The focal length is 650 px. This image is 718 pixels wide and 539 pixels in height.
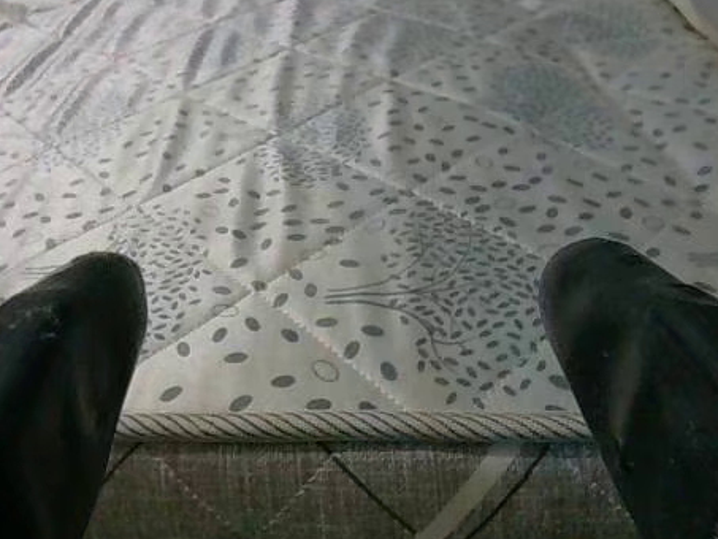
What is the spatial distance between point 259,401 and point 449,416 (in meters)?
0.067

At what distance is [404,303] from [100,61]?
0.362 metres

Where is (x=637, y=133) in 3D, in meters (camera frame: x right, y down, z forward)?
(0.154, -0.075, 0.366)

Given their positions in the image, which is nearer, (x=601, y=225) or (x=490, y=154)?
(x=601, y=225)

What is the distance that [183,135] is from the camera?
0.383 m

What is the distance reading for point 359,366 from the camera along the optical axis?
0.240 meters

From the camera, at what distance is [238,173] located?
0.345 meters

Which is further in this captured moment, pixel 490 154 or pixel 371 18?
pixel 371 18

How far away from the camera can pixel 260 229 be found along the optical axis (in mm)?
306

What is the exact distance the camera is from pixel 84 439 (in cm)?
7.5

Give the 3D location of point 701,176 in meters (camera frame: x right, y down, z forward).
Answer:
(0.170, -0.047, 0.333)

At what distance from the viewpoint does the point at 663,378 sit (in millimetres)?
74

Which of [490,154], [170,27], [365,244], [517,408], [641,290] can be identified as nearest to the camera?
[641,290]

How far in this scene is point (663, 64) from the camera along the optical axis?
1.425ft

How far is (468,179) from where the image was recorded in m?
0.327

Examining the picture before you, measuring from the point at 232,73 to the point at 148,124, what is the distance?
0.269 ft

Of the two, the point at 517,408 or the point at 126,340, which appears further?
the point at 517,408

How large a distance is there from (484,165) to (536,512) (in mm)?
178

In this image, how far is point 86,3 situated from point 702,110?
541 millimetres

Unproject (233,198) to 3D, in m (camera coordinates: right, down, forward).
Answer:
(-0.065, -0.036, 0.326)

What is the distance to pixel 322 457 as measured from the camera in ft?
0.727

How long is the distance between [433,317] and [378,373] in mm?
35

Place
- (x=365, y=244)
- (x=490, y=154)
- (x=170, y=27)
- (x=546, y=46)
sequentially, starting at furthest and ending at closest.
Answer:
1. (x=170, y=27)
2. (x=546, y=46)
3. (x=490, y=154)
4. (x=365, y=244)
